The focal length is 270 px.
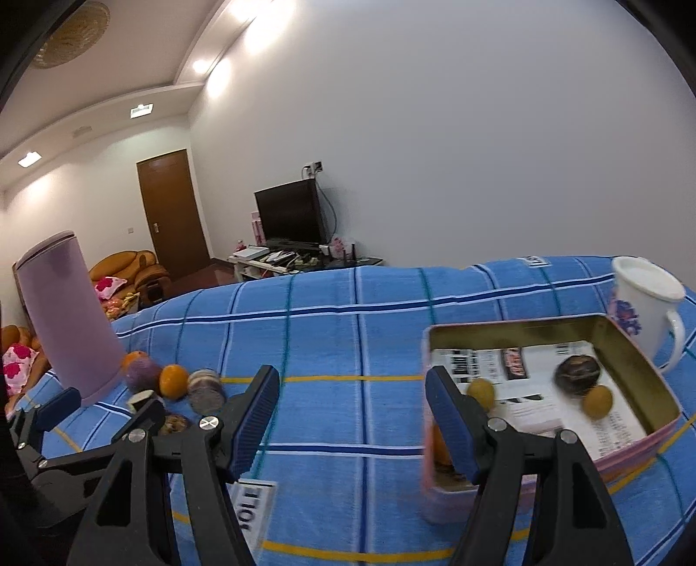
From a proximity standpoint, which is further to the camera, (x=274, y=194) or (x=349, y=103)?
(x=274, y=194)

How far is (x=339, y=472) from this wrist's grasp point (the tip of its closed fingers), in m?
0.084

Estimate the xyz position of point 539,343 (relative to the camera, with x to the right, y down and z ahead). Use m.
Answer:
(0.185, 0.042, 0.213)

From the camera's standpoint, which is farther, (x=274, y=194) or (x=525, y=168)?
(x=274, y=194)

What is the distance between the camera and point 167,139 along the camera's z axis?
117.31 inches

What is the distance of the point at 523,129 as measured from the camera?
0.753 metres

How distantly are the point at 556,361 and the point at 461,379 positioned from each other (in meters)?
0.106

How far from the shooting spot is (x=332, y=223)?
5.771 ft

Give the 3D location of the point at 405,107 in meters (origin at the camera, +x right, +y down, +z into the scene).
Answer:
(0.272, -0.965, 1.070)

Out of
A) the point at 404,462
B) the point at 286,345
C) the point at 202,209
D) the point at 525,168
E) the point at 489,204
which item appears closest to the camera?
the point at 404,462

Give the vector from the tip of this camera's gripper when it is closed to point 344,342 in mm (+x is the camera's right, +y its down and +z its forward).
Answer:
(-7, 7, 144)

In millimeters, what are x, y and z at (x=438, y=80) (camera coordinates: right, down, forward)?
(408, -1021, 879)

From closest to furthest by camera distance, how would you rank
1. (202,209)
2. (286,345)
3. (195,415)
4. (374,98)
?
(195,415)
(286,345)
(374,98)
(202,209)

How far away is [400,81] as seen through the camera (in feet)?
3.278

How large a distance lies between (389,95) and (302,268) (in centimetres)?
113.1

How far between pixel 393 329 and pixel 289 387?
11.8 centimetres

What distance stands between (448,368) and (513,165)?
3.528 ft

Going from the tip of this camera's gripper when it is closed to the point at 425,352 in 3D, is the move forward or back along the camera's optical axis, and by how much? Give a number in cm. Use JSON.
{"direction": "forward", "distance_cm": 6.3}

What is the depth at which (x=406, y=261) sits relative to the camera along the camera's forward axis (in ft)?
4.864

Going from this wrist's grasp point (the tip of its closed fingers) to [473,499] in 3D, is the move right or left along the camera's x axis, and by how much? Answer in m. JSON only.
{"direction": "right", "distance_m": 0.056}

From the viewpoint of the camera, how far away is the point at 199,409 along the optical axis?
0.208 meters

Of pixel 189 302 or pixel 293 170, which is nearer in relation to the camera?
pixel 189 302

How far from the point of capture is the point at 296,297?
307 mm

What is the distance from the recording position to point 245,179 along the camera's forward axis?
237.8cm

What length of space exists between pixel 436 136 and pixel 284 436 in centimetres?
131.0

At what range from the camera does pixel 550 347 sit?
21.1 cm

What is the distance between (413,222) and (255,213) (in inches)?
63.19
